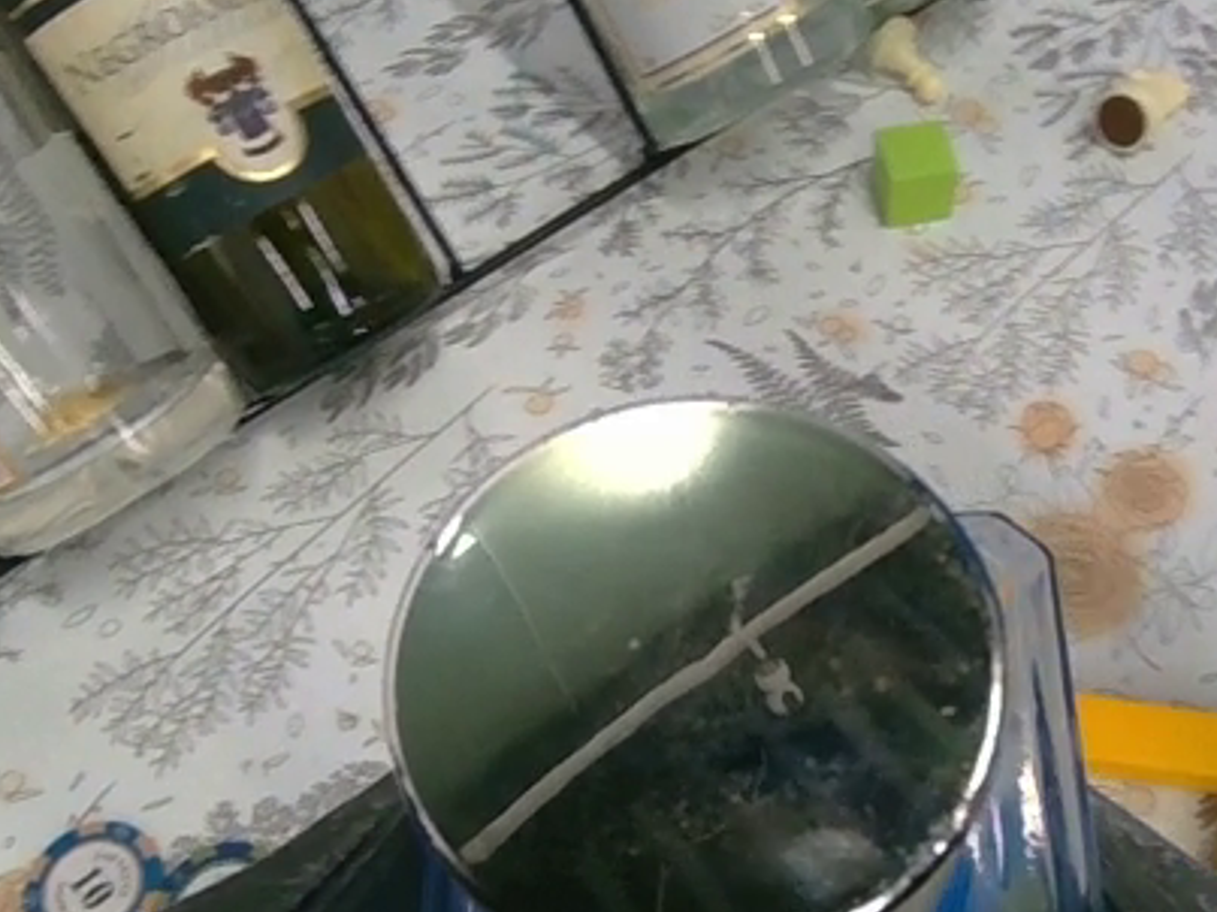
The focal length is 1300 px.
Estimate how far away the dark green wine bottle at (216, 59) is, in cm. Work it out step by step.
Real size ≈ 7.0 cm
Edge pixels: (98, 146), (293, 4)
Apparent size = √((293 − 98)² + (146 − 4)²) = 241 px
Distance from the camera = focal length × real size / apparent size = 1300 × 7.0 / 241 = 37.8 cm
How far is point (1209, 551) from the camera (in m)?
0.423
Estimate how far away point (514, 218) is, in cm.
48.2
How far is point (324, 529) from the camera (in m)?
0.427
